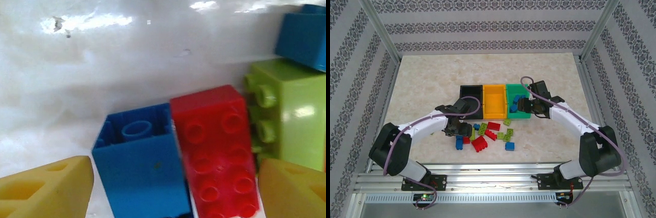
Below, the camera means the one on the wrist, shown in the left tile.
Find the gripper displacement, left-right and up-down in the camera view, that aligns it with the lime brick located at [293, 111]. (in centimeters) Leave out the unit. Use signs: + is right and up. (+4.4, +2.3)
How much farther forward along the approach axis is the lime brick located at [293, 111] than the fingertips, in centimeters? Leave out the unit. 0.7
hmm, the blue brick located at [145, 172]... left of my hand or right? left
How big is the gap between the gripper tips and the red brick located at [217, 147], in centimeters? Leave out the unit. 2.3
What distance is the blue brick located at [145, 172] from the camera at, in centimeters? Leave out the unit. 9.2
